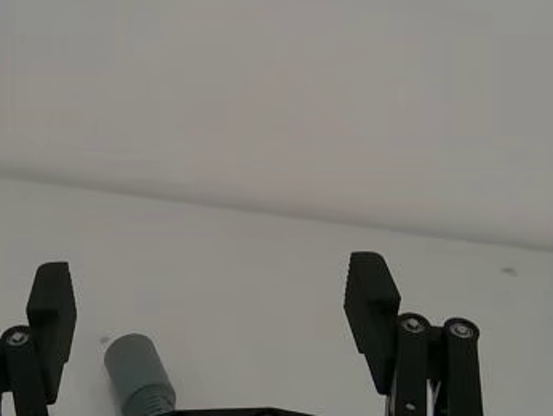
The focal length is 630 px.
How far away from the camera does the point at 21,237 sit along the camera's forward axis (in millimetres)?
388

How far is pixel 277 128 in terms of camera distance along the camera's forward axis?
419mm

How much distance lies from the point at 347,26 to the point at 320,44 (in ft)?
0.061

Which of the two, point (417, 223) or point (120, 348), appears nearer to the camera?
point (120, 348)

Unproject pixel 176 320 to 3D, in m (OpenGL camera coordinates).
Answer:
(-0.056, -0.062, -0.343)

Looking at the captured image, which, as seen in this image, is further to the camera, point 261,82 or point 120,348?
point 261,82

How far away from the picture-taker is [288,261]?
1.309ft

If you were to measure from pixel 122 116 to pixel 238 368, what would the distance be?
0.197 meters

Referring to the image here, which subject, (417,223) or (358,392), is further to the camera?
(417,223)

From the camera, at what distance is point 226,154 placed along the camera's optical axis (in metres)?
0.432

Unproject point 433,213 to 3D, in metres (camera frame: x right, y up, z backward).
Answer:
(0.104, -0.004, -0.442)

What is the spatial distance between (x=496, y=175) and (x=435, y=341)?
297mm

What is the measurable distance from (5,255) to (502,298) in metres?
0.306

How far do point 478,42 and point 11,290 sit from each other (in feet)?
1.000

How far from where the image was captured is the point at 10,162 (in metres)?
0.452

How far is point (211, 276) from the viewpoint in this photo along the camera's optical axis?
14.89 inches

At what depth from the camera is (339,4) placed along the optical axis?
37.1 cm

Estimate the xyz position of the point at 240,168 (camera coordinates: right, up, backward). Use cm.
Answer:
(-2.6, 2.7, -43.7)

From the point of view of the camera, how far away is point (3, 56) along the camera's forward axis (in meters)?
0.404

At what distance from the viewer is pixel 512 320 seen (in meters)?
0.385

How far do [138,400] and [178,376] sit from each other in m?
0.045
